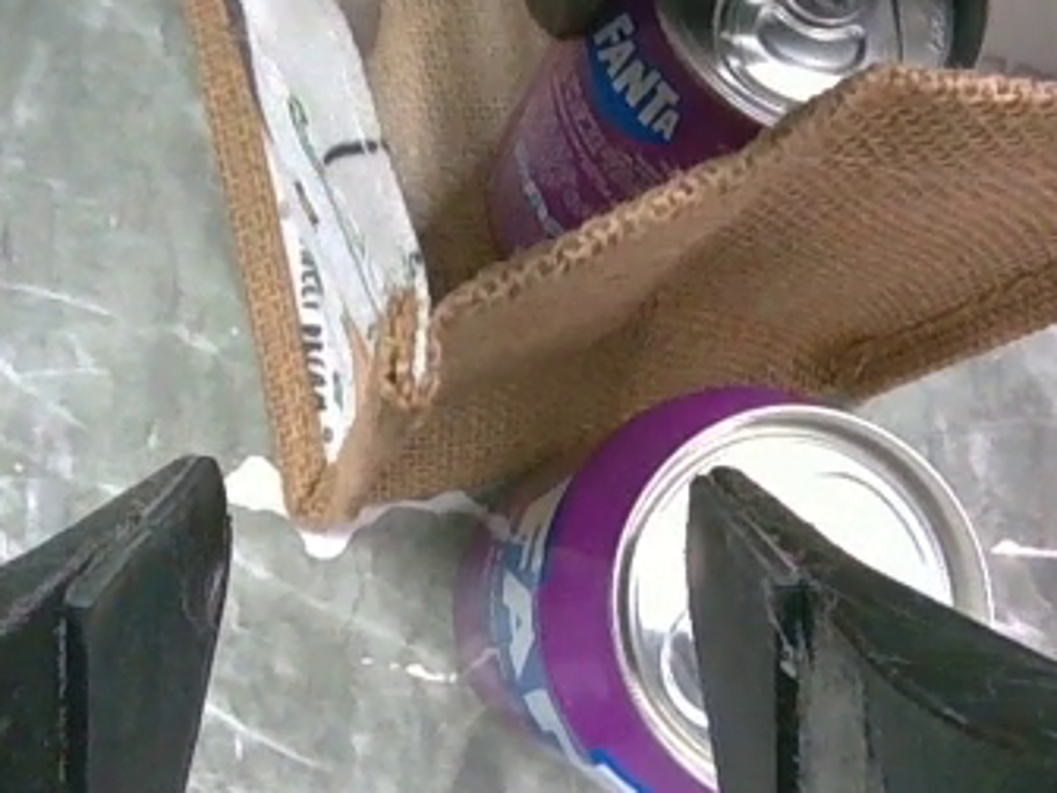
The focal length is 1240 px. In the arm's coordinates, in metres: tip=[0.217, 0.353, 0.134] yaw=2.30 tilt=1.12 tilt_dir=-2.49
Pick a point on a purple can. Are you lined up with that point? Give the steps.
Purple can: at (574, 583)
Spot straight below the gripper: (391, 543)
Gap right in the image: about 0.016 m
Gap up in the image: about -0.012 m
Image right, in the arm's axes = (cos(yaw), sin(yaw)) = (cos(2.30), sin(2.30)) = (-0.666, 0.746)
Image up, in the arm's axes = (-sin(yaw), cos(yaw)) = (-0.746, -0.666)
Move = gap right * image right + gap up * image up = 0.016 * (-0.666, 0.746) + (-0.012) * (-0.746, -0.666) = (-0.002, 0.020) m
Goal = tip + move = (0.217, 0.353) + (-0.002, 0.020) = (0.215, 0.373) m
Distance to move = sqrt((-0.002)^2 + 0.020^2) = 0.02010 m
Lined up (within 0.02 m)? 0.02010 >= 0.02, so no
